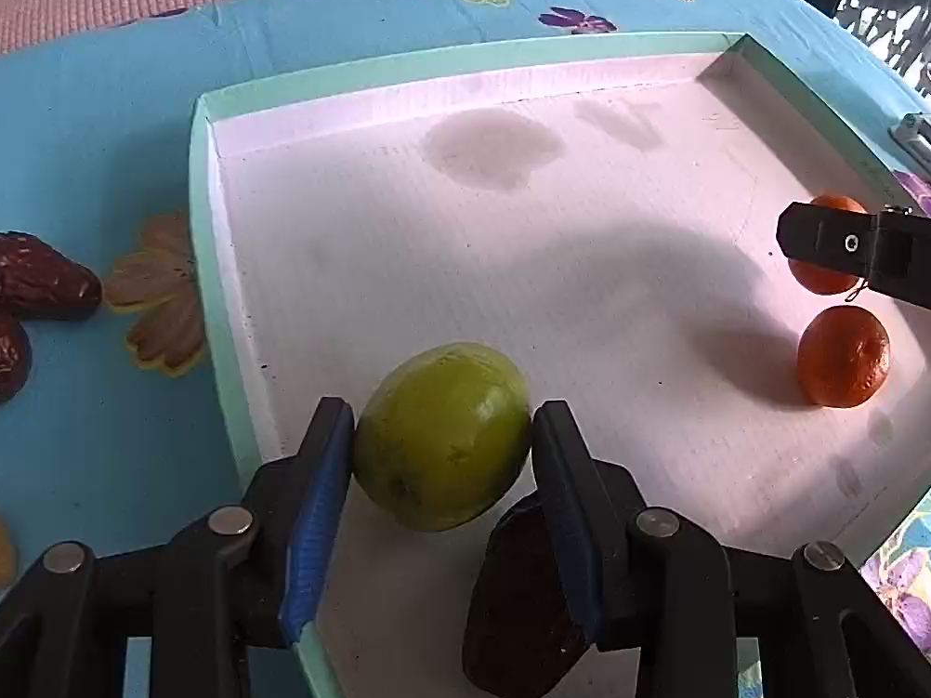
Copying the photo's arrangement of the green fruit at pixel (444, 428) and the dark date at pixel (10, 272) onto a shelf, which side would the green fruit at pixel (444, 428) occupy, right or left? right
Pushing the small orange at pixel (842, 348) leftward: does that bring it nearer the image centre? yes
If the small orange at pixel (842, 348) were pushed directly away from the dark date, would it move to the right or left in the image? right
